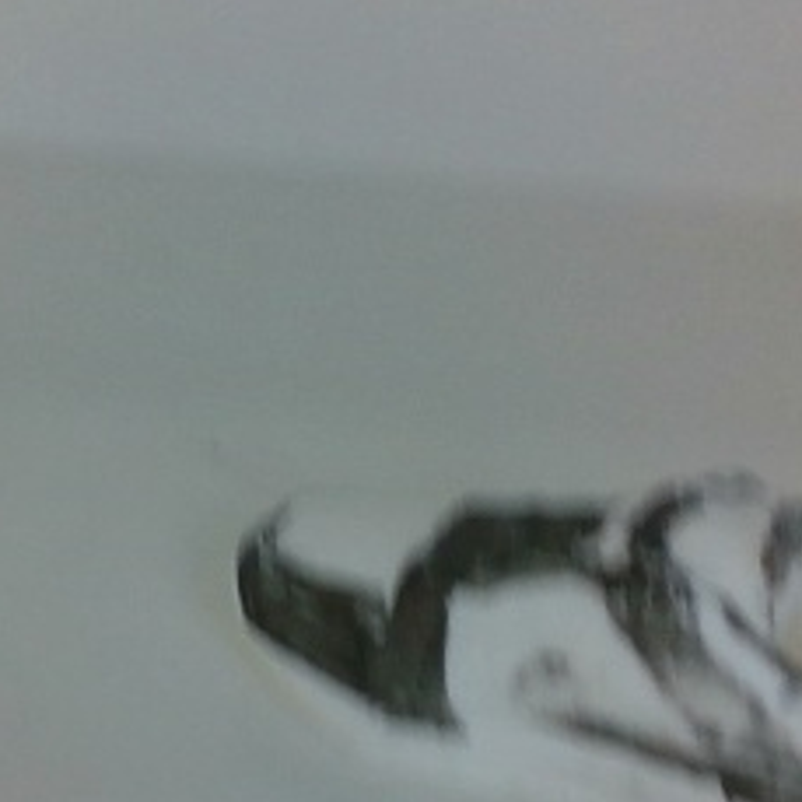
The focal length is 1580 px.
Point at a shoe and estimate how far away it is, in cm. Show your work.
Location: (656, 625)
Endpoints: (605, 752), (667, 489)
Size in pixels = sqrt((667 - 605)**2 + (752 - 489)**2) = 270 px
True size ~ 5.3 cm
Depth = focal length * true size / size in pixels = 1580 * 5.3 / 270 = 31.0 cm
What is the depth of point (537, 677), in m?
0.313
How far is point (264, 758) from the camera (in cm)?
34.3
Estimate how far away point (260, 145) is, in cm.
60.9
